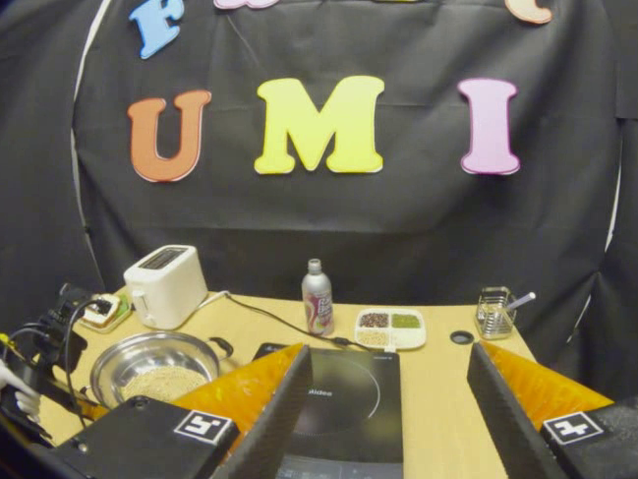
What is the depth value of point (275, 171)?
83.4 centimeters
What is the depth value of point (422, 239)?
81.2 centimeters
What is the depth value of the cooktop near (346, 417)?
40.7 centimeters
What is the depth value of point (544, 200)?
69.4 centimeters
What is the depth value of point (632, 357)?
48.5 centimeters
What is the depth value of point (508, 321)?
57.9 centimeters
